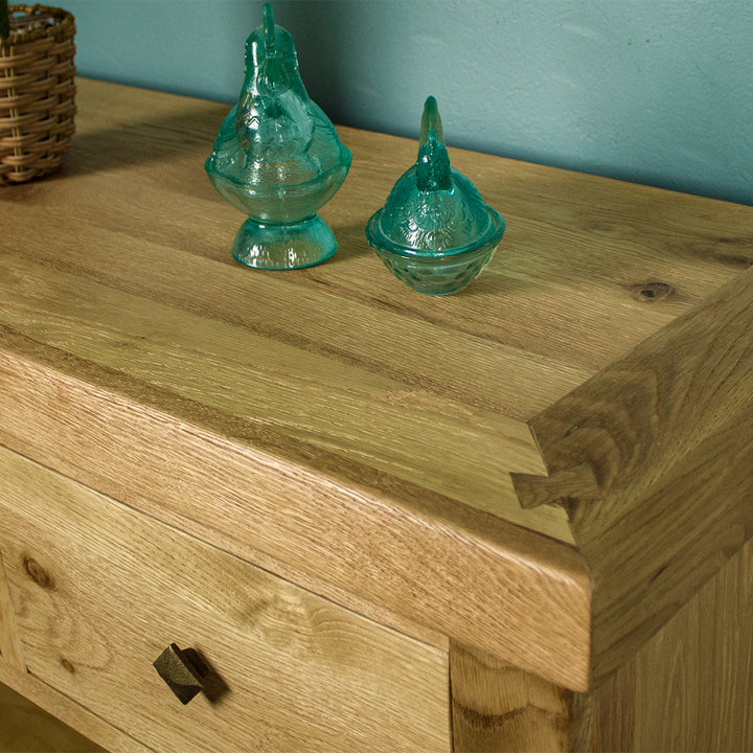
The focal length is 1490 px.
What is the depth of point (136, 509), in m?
0.698
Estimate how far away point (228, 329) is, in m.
0.706
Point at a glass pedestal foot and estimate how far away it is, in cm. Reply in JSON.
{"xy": [283, 244], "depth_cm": 77.0}
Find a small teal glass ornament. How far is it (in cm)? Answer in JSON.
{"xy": [435, 220], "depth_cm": 70.1}
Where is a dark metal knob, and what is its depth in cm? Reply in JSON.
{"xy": [181, 671], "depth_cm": 71.1}
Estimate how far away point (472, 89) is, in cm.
94.9
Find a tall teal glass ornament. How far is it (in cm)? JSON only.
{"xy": [278, 158], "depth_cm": 74.6}
